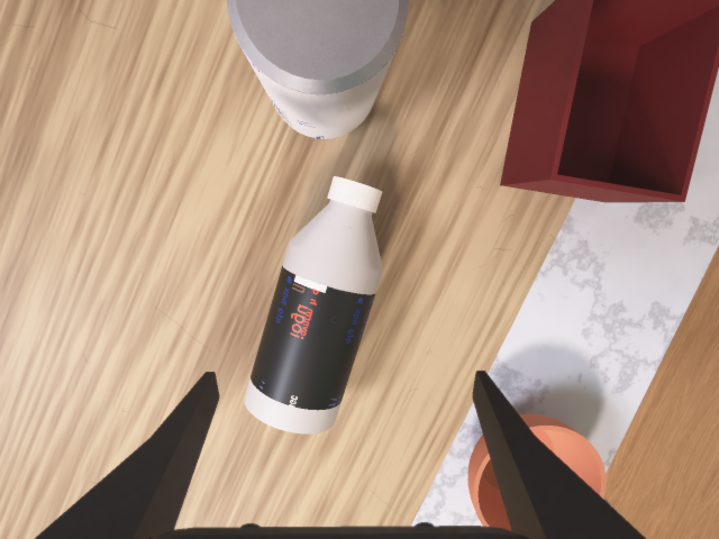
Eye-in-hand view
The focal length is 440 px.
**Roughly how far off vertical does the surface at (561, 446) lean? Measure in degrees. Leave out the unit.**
38

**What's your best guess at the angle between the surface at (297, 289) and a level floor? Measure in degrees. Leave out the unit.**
35

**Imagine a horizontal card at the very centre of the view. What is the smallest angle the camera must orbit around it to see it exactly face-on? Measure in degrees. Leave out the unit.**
9

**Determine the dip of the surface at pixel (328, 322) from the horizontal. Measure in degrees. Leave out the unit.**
10

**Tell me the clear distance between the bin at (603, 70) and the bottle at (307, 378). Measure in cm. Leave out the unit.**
8.2

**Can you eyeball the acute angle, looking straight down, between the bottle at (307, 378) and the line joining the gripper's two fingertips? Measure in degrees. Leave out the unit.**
73

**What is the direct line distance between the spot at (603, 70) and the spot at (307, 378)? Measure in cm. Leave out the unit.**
26.8

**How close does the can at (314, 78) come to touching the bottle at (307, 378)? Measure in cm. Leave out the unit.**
2.5

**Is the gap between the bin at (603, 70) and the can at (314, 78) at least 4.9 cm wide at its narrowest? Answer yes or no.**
yes

